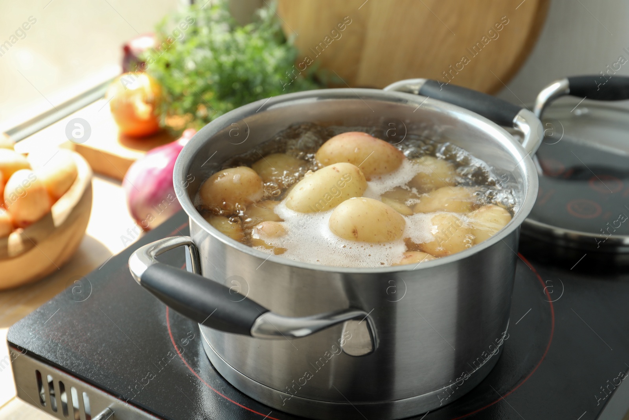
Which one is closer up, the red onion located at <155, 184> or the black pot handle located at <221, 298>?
the black pot handle
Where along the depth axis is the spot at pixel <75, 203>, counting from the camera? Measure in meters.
0.629 m
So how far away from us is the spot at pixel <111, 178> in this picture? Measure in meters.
0.826 m
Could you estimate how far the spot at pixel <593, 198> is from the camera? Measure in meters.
0.614 m
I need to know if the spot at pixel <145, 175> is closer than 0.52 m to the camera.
nope
